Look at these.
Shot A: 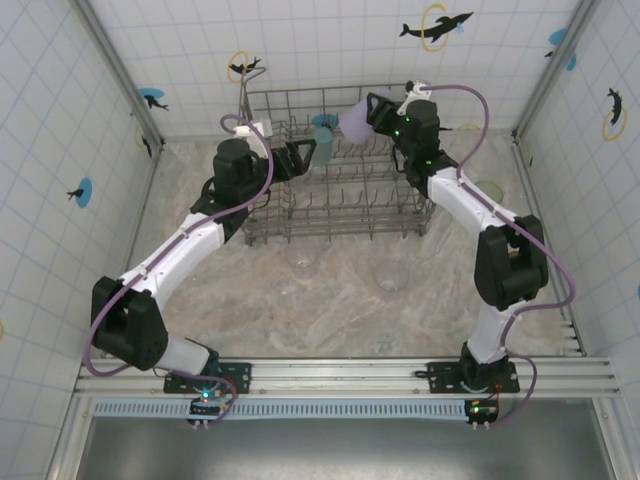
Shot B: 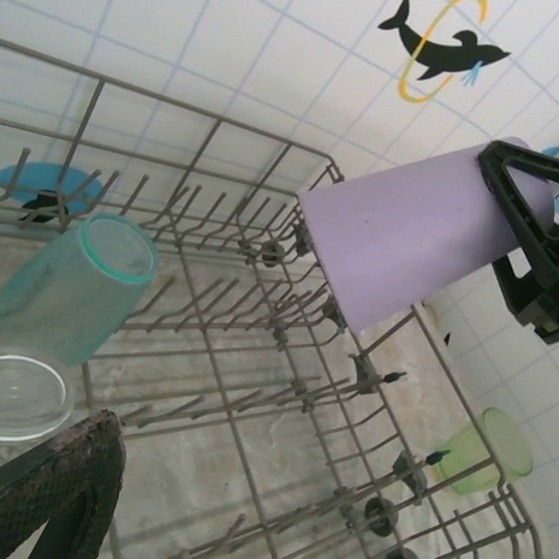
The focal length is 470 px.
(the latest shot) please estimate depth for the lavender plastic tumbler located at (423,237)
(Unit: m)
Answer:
0.239m.
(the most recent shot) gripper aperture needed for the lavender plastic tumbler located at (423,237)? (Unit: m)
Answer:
0.095m.
